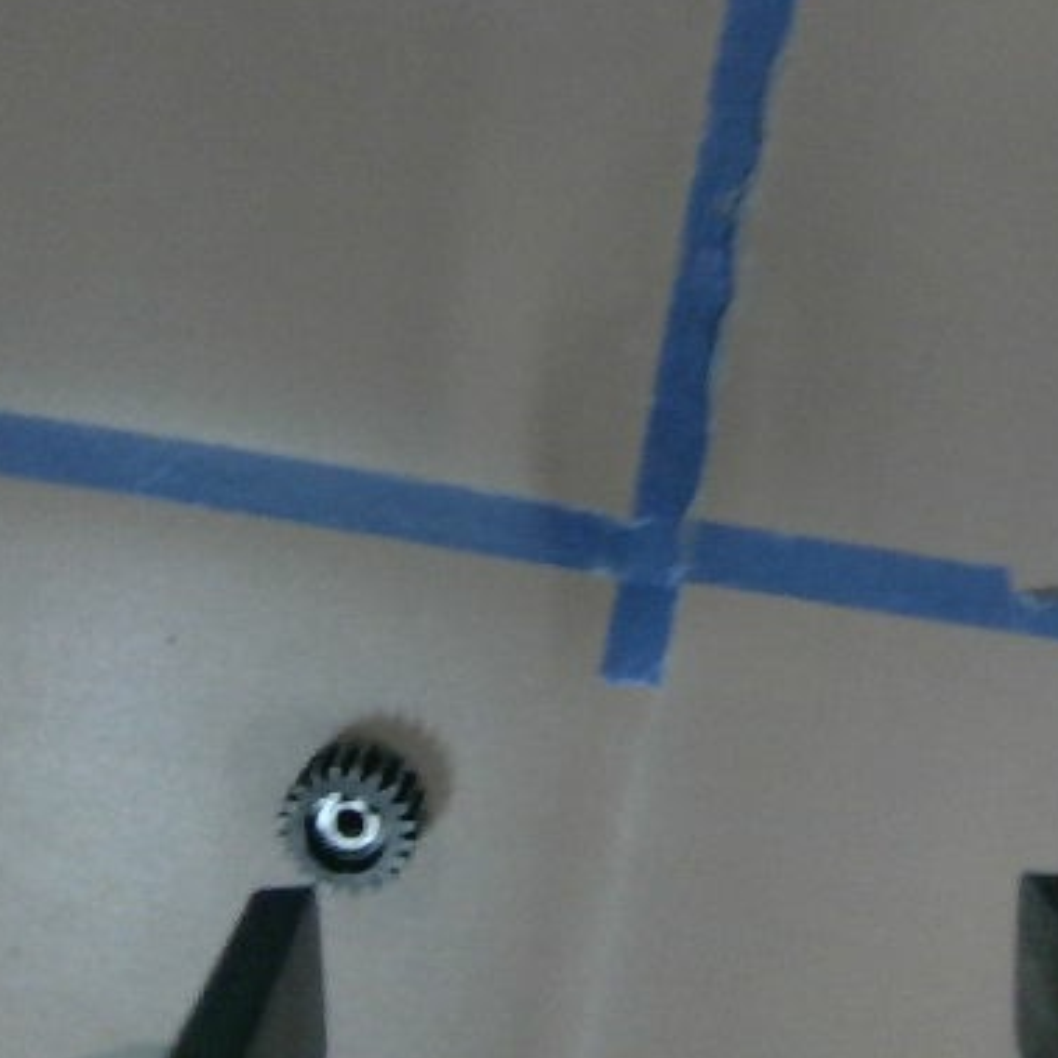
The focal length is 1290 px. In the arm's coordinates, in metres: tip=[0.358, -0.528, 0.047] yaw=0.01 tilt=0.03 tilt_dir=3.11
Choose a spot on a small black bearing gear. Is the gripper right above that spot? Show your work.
Small black bearing gear: pixel (353, 810)
Going straight down, the gripper lands at: (653, 798)
Gap right in the picture ≈ -0.047 m
Gap up in the picture ≈ -0.001 m
Picture right, in the arm's axes = (cos(yaw), sin(yaw)) = (cos(0.01), sin(0.01)) = (1.000, 0.010)
Picture up, in the arm's axes = (-sin(yaw), cos(yaw)) = (-0.010, 1.000)
Move = gap right * picture right + gap up * picture up = -0.047 * (1.000, 0.010) + (-0.001) * (-0.010, 1.000) = (-0.047, -0.001) m
New position = tip + move = (0.358, -0.528) + (-0.047, -0.001) = (0.311, -0.529) m
Length of the move = sqrt((-0.047)^2 + (-0.001)^2) = 0.047 m
Lined up (within 0.02 m)? 0.047 >= 0.02, so no
